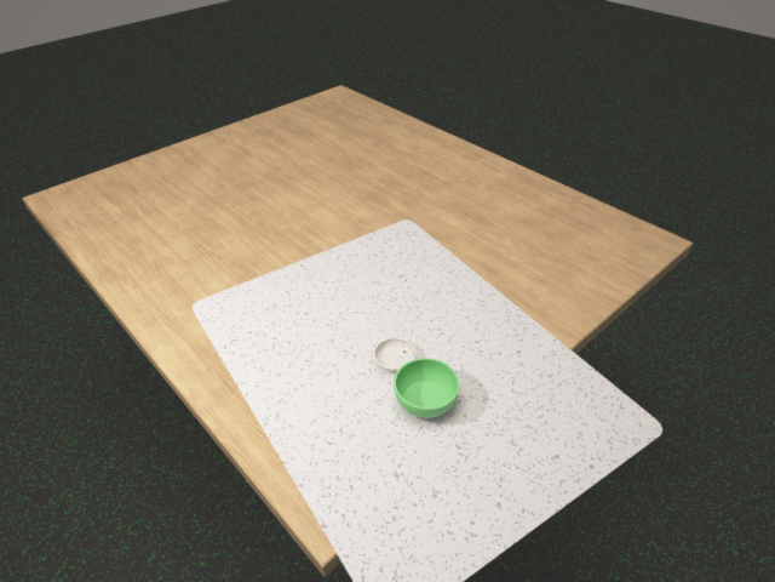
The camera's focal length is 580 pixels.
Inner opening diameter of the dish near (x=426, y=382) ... 8 centimeters
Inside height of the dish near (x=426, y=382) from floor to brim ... 3 centimeters
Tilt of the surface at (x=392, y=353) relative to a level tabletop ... 0°
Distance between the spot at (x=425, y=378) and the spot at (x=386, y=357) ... 7 centimeters
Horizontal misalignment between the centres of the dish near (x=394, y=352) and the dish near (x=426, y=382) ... 8 centimeters
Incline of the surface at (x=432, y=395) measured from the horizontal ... 0°
